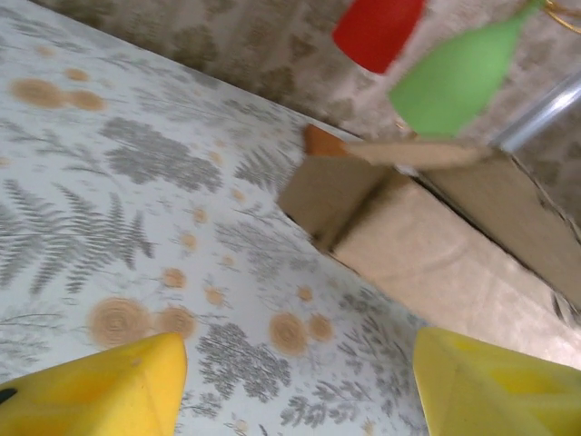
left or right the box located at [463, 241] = right
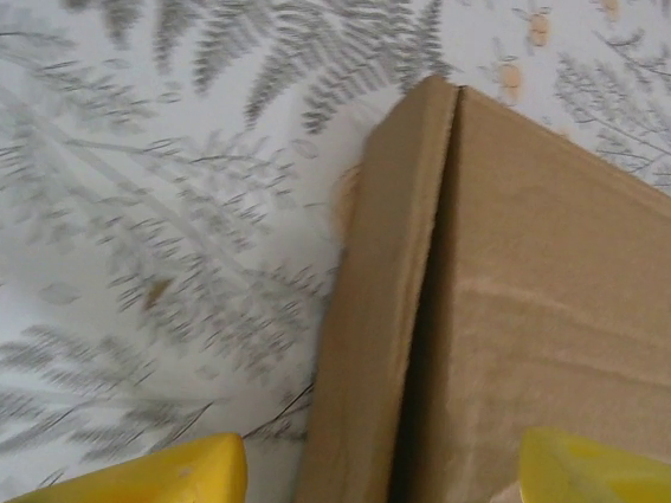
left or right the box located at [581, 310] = right
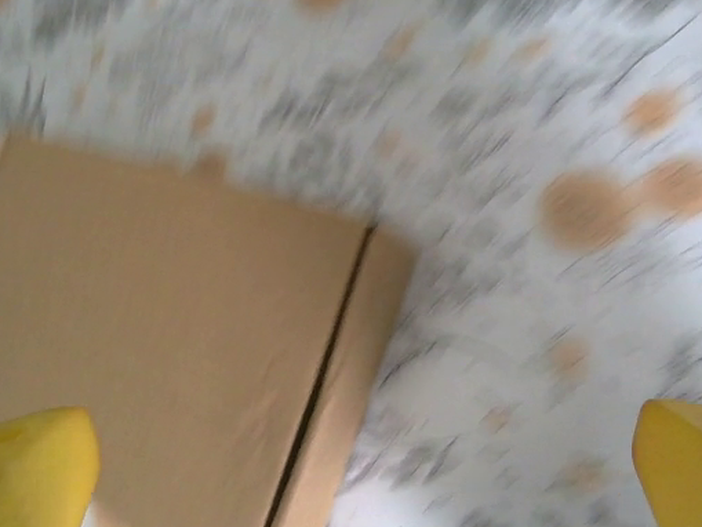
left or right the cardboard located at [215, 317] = left
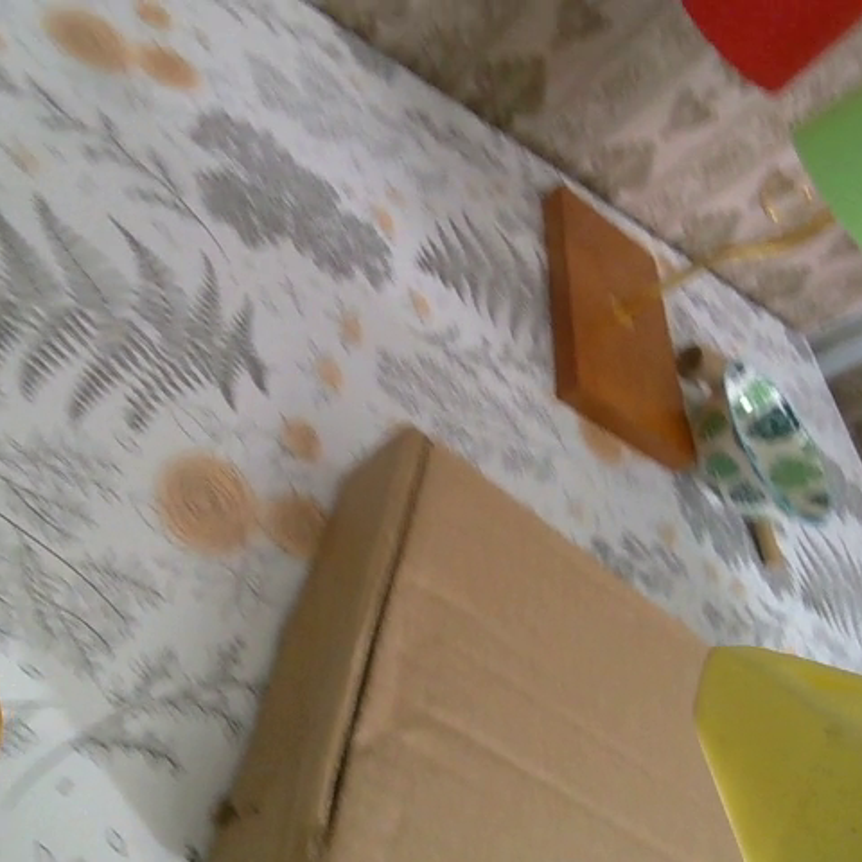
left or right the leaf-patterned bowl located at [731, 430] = right
